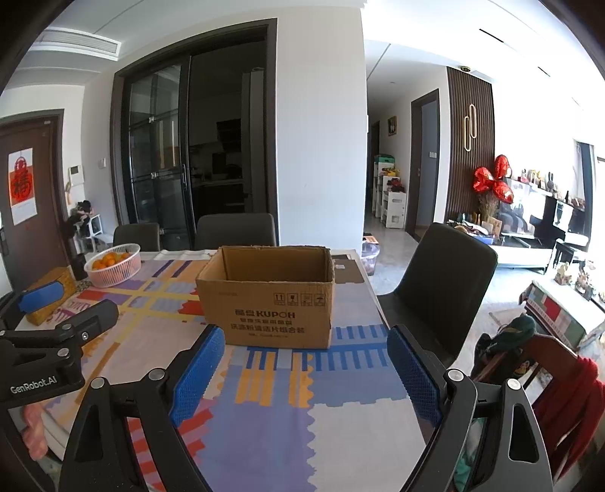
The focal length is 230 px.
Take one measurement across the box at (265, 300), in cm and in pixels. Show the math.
Physical span ≈ 20.5 cm
Edges: (265, 246), (265, 346)
Span in the image = 346 - 246 = 100 px
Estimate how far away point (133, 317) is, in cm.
47.8
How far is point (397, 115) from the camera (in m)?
3.33
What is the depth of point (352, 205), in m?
1.56
